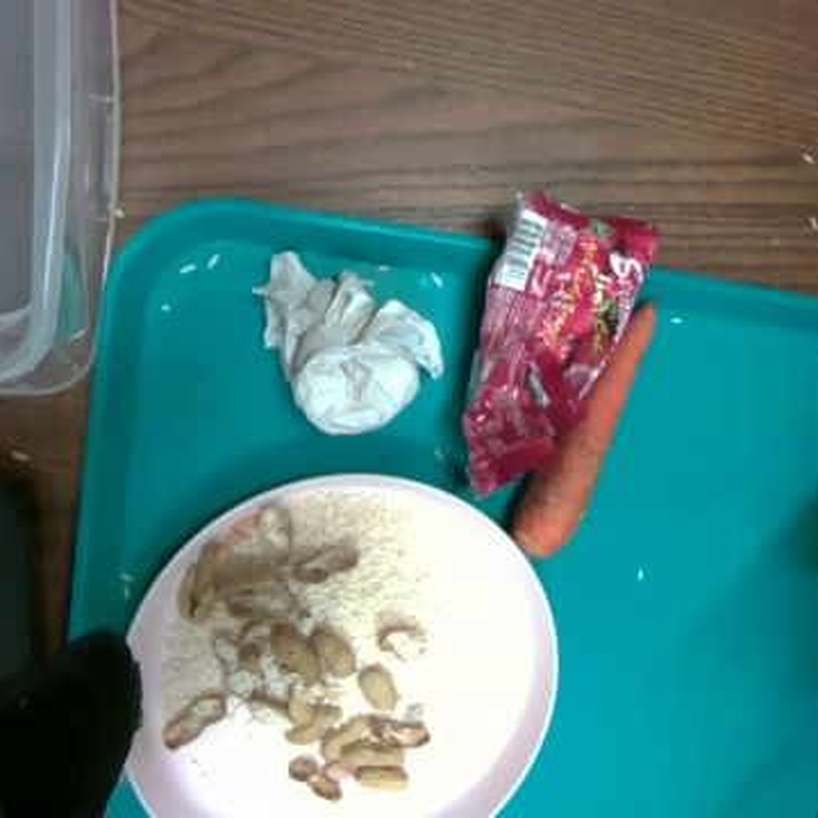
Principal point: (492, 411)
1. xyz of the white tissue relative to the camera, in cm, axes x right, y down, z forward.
[-5.4, -2.5, 29.8]
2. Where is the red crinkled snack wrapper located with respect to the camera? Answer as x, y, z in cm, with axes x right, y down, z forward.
[3.5, -6.1, 31.8]
